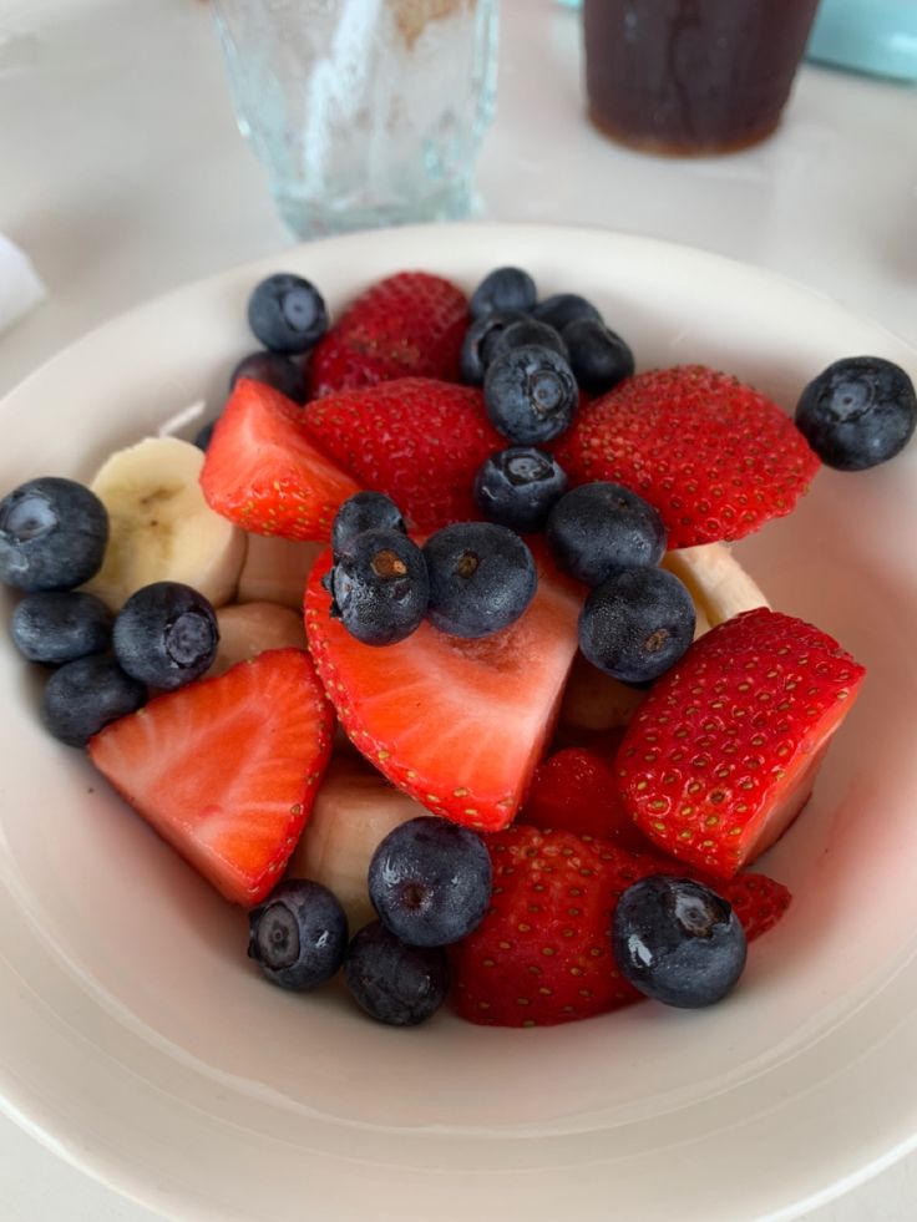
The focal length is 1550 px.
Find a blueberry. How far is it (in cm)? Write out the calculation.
Position in the image: (678, 941)
Edges: (622, 895), (731, 987)
Span in pixels = sqrt((731 - 622)^2 + (987 - 895)^2) = 143 px
True span: about 1.7 cm
Depth = focal length * true span / span in pixels = 1550 * 1.7 / 143 = 18.4 cm
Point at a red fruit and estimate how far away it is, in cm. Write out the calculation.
Position in the image: (566, 928)
Edges: (454, 968), (763, 876)
Span in pixels = sqrt((763 - 454)^2 + (968 - 876)^2) = 322 px
True span: about 4.0 cm
Depth = focal length * true span / span in pixels = 1550 * 4.0 / 322 = 19.3 cm
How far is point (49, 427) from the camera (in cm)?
22.9
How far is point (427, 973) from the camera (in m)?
0.19
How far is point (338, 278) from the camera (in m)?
0.26
